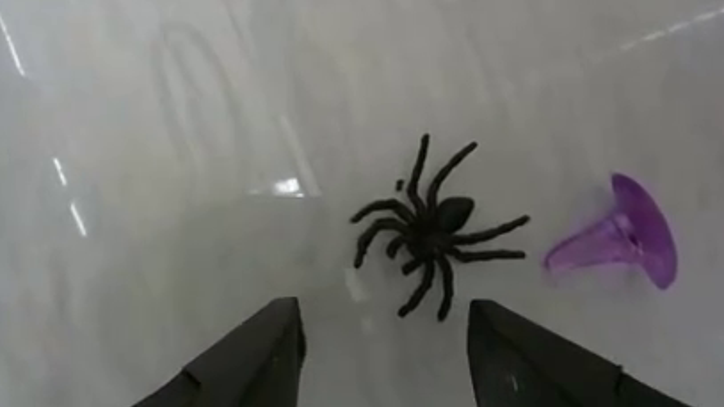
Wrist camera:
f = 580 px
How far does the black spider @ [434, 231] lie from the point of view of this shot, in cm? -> 10.9
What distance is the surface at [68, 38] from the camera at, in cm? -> 10.1
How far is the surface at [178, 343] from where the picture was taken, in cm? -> 10.0
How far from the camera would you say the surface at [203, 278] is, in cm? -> 10.2
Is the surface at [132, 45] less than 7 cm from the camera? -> no
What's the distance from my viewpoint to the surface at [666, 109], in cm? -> 12.1
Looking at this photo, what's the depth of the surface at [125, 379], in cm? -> 9.8
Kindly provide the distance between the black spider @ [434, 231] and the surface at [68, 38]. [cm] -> 7.5
